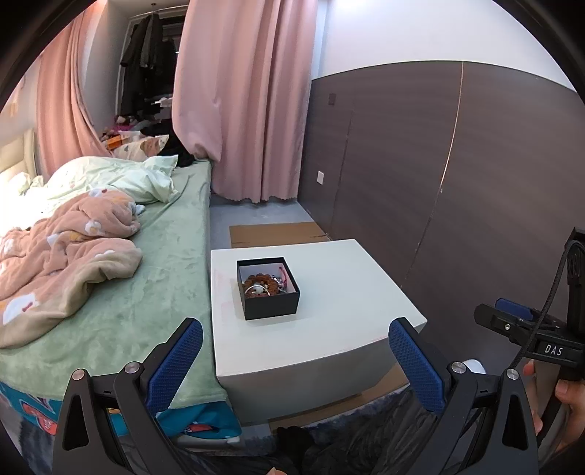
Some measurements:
depth check: the black box near x=268, y=288 beyond the spot at x=168, y=145? True or false?
Answer:
false
From where the camera stands, is the spot at x=157, y=147 or the bed near x=110, y=278 closer? Answer in a sentence.
Answer:
The bed near x=110, y=278 is closer.
For this image, determine the depth of the spot at x=219, y=203. (Unit: feet) Tell me briefly.
Answer:
6.3 ft from the camera.
What's the camera depth reading for the spot at x=277, y=131, in feet? Tell me briefly.
Answer:
Approximately 5.3 ft.
Does the spot at x=155, y=112 lie farther from the camera than the spot at x=325, y=365? True or false?
Answer:
true
How far off is the spot at x=453, y=373 from whoever took this picture, in feet? Tell me briefly.
Answer:
Maybe 0.2 ft.
